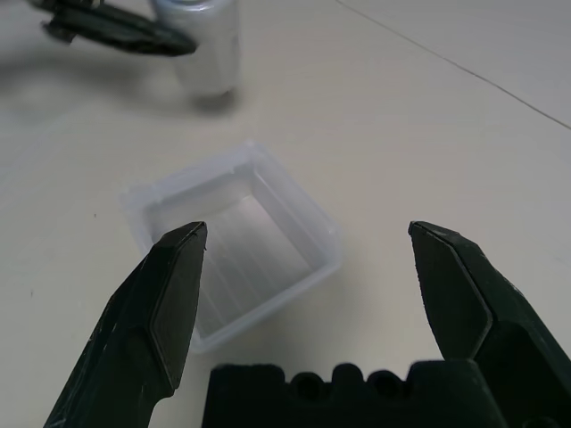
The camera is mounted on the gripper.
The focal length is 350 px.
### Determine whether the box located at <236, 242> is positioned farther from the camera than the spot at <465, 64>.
no

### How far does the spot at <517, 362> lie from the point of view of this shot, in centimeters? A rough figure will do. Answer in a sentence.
The spot at <517, 362> lies at roughly 7cm from the camera.

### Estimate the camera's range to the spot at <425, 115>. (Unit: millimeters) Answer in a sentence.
Measured from the camera, the spot at <425, 115> is 356mm away.

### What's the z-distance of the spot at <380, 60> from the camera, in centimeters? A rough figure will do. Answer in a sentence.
From the viewpoint of this photo, the spot at <380, 60> is 44cm away.

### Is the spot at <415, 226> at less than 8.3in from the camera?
yes

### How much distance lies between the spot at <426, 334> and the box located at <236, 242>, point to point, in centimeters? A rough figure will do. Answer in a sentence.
The box located at <236, 242> lies at a distance from the spot at <426, 334> of about 14cm.

